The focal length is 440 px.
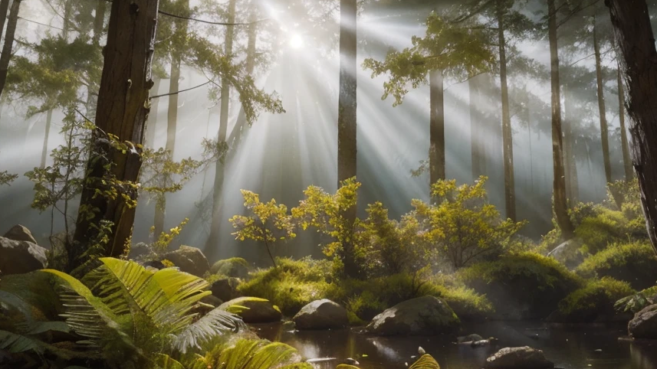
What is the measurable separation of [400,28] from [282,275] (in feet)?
47.3

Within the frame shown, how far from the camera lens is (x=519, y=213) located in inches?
1343

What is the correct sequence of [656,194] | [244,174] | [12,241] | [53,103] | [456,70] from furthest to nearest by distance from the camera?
1. [244,174]
2. [456,70]
3. [53,103]
4. [12,241]
5. [656,194]

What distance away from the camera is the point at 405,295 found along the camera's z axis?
905cm

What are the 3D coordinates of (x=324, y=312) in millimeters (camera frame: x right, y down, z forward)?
(-74, 2235, 7745)

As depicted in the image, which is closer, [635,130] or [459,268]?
[635,130]

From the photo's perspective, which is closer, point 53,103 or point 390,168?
point 53,103

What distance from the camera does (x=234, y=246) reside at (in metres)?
27.5

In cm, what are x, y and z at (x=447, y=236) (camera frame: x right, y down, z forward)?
(276, 122, 1048)

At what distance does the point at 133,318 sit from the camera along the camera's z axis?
2.14 meters

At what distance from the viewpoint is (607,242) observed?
12.6m

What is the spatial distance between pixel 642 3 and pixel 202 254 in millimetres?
13130

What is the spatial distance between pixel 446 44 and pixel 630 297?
24.0 ft

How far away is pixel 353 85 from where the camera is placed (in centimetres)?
1114

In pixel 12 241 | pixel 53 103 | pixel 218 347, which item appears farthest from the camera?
pixel 53 103

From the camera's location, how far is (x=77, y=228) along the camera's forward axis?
3.78 m

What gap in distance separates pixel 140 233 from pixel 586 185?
4322 centimetres

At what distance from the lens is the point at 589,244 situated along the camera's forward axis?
13.0 metres

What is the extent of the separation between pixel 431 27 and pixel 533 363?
850cm

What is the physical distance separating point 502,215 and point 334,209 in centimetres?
2601

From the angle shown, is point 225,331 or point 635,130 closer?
point 225,331

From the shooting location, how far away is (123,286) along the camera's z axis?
2.13m

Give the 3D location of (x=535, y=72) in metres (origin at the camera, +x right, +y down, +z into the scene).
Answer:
(11.07, -6.03, 24.24)
